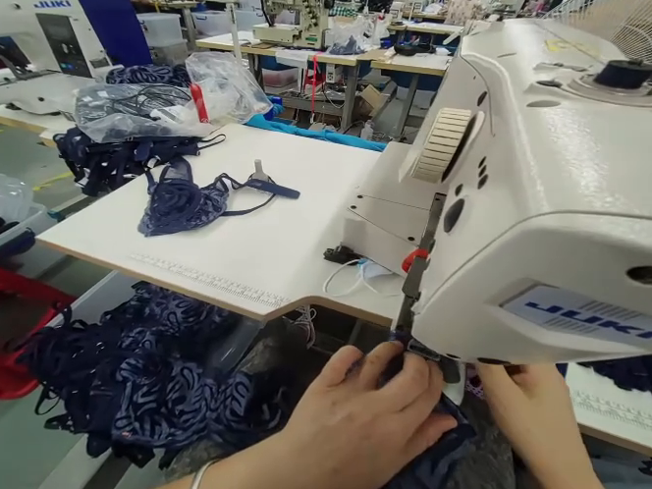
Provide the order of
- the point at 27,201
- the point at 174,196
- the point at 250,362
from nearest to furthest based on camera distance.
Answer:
1. the point at 174,196
2. the point at 250,362
3. the point at 27,201

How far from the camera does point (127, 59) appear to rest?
88.3 cm

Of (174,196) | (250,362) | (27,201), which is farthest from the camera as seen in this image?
(27,201)

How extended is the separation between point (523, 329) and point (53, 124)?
46.85 inches

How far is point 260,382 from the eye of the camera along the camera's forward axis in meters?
0.536

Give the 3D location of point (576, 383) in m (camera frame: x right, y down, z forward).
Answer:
(0.299, 0.216, 0.414)

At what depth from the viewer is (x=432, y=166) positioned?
0.682ft

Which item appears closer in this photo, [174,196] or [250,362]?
[174,196]

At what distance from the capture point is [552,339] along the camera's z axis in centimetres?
14.1

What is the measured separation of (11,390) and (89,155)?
1.022 meters

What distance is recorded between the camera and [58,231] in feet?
1.716

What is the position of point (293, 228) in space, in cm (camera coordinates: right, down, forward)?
(-5.9, -4.1, 55.7)

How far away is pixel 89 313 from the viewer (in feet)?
2.864

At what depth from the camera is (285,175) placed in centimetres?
64.9

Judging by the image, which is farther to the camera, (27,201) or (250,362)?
(27,201)

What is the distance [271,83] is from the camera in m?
3.296

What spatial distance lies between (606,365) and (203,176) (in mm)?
761

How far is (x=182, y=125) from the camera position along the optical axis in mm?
684

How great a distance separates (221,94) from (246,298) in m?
0.706

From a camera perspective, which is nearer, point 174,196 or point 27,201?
point 174,196

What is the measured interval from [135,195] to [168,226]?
13.7 centimetres

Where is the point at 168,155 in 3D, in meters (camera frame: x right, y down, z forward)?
(-0.355, -0.266, 0.657)

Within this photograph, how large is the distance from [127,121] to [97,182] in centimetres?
22.1
